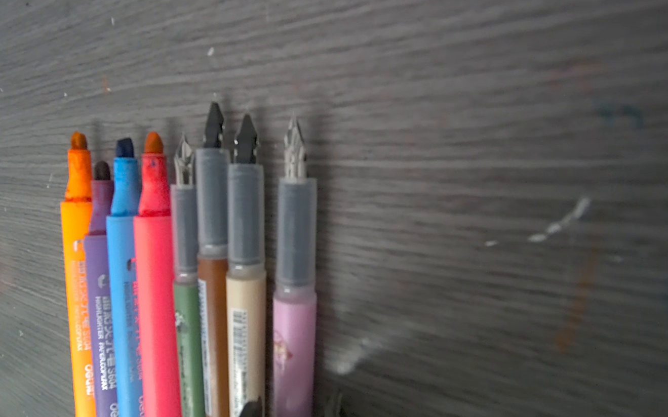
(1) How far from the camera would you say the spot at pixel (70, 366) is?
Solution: 16.0cm or so.
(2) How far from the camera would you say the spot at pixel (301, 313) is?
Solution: 8.9cm or so.
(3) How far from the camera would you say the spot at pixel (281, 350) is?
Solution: 9.1cm or so.
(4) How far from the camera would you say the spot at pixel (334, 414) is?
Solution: 8.2cm or so.
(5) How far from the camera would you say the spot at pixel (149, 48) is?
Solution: 11.7cm or so.
